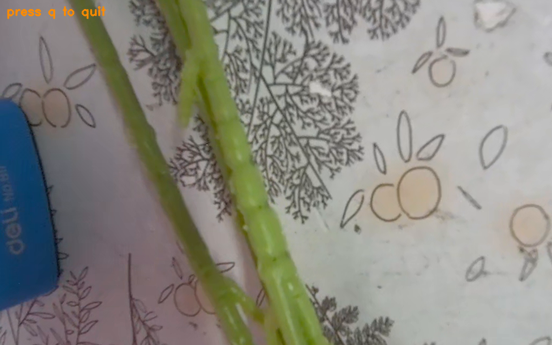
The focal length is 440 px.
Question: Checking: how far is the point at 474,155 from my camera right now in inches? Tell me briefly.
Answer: Roughly 3.3 in.

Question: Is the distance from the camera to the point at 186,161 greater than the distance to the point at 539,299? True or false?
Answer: true

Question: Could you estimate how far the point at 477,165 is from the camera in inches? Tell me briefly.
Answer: Depth: 3.3 in.

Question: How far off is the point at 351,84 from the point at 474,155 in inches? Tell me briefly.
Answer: approx 1.1 in

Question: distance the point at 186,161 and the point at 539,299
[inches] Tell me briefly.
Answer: 3.3 in or so.

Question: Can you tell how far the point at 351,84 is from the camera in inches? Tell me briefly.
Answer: 3.6 in from the camera.

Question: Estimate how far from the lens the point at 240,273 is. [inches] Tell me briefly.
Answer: Maybe 4.3 in.

